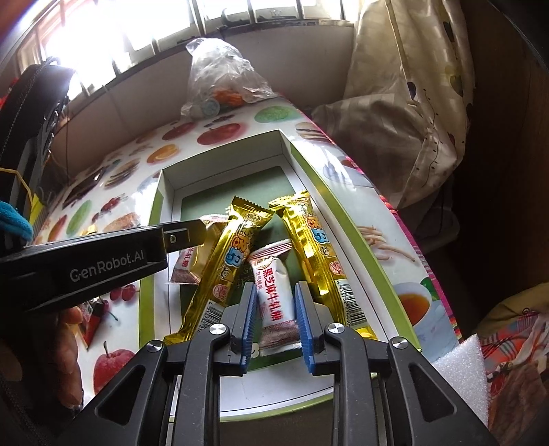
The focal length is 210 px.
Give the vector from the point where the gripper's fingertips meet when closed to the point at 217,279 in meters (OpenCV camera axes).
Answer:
(-0.037, -0.007, 0.001)

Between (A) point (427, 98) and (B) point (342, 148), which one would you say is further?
(B) point (342, 148)

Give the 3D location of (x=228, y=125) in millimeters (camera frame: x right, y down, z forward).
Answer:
(-85, -205, 357)

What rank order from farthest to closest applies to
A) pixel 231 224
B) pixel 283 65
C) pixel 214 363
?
pixel 283 65 > pixel 231 224 > pixel 214 363

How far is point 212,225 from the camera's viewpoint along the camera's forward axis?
6.37 inches

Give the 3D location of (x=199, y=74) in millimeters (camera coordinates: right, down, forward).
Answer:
(-162, -346, 342)

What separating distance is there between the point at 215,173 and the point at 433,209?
56.5 centimetres

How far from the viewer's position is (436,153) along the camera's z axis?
353mm

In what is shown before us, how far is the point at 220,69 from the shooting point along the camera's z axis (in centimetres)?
33.1

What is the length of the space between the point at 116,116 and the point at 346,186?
679 millimetres

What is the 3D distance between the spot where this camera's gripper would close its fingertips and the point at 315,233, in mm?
45

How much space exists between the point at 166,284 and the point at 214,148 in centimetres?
15.3

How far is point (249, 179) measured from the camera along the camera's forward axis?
0.22 metres

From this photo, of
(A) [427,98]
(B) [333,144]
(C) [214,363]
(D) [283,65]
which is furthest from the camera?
(D) [283,65]

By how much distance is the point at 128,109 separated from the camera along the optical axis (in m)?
0.44

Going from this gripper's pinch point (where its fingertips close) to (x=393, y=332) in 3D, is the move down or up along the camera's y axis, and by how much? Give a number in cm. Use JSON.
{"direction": "down", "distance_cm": 1.9}

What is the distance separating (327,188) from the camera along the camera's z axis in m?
0.15

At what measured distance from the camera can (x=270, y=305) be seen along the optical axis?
0.12 metres

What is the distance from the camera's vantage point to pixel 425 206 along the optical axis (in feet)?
1.51

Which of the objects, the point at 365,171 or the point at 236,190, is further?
the point at 365,171

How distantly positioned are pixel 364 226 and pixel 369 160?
1.270 feet

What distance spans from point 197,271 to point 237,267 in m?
0.03

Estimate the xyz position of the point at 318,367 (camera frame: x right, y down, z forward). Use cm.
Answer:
(1.6, 4.7, 6.3)

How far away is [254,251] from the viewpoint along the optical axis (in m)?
0.15

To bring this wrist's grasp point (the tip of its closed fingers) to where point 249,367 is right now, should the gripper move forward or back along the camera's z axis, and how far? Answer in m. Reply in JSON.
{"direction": "back", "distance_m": 0.018}

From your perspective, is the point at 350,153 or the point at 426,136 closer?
the point at 426,136

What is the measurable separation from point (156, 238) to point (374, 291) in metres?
0.12
